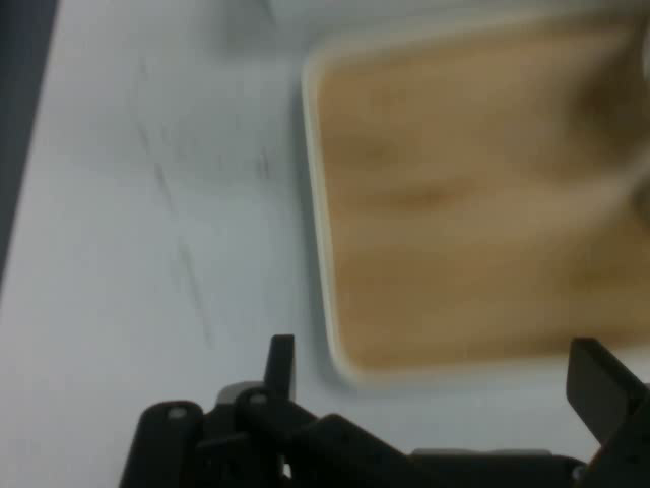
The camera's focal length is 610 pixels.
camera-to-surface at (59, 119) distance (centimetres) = 40.2
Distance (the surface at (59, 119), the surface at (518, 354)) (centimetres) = 31.8
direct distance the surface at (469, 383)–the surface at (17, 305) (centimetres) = 27.8
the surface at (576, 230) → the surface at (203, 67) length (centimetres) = 24.5
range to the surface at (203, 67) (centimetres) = 39.3
